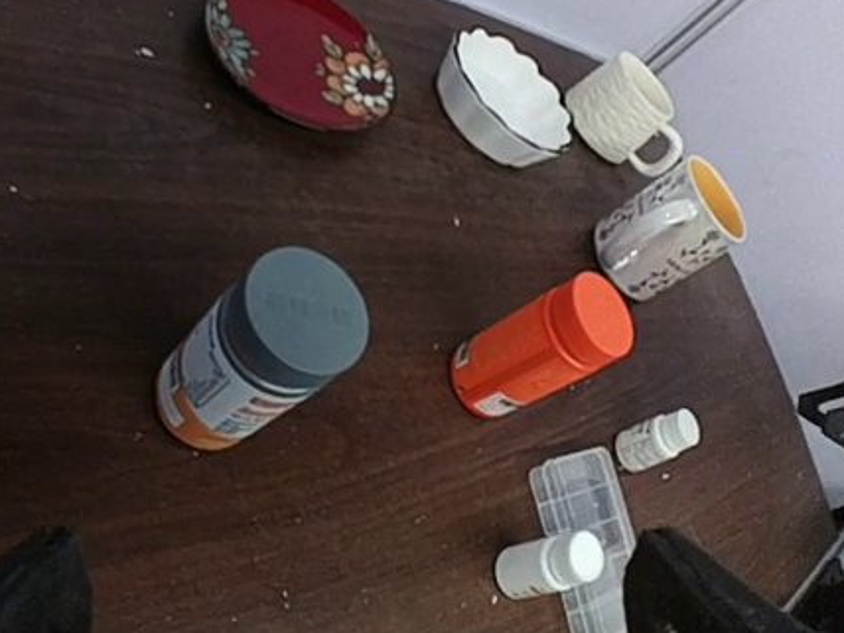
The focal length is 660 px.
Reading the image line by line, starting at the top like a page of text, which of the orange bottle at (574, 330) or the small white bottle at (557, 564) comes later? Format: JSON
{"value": "the small white bottle"}
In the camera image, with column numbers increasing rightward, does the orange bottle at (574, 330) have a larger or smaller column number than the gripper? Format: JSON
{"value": "larger"}
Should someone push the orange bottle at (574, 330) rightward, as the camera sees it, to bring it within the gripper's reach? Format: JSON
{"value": "no"}
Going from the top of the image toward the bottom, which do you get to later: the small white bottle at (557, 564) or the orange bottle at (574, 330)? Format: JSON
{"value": "the small white bottle"}
